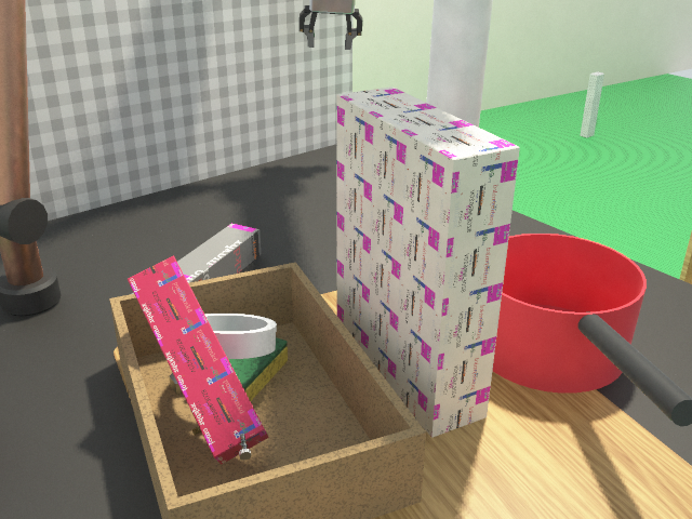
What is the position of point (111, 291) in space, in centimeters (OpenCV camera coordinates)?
(-28.8, 3.9, 90.6)

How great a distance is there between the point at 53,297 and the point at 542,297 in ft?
1.89

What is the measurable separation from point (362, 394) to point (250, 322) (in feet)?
0.50

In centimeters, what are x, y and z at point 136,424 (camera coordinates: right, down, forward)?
(-19.7, 15.5, 69.2)

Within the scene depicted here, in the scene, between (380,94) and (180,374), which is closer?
(180,374)

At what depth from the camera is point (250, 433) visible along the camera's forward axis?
59.9 centimetres

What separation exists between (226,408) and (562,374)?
33.2cm

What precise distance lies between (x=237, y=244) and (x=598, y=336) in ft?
1.53

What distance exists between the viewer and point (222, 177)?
1.23m

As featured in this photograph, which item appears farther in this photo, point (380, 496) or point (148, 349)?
point (148, 349)

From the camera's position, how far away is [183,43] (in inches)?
43.83

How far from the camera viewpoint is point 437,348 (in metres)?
0.63

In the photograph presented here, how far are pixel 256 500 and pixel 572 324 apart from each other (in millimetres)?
340

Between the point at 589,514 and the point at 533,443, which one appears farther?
the point at 533,443

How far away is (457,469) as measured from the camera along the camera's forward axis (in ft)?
2.10

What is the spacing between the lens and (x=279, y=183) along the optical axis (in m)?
1.21

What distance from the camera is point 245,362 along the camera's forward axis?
72.6 centimetres

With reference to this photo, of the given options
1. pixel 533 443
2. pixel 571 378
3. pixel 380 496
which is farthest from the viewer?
pixel 571 378

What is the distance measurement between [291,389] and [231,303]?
0.409 ft

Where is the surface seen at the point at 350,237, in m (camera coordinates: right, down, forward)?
(0.005, -0.022, 0.739)

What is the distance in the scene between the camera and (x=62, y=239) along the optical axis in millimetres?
1029

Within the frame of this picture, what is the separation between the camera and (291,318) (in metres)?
0.83

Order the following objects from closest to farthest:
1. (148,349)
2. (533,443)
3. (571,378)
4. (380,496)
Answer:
1. (380,496)
2. (533,443)
3. (571,378)
4. (148,349)
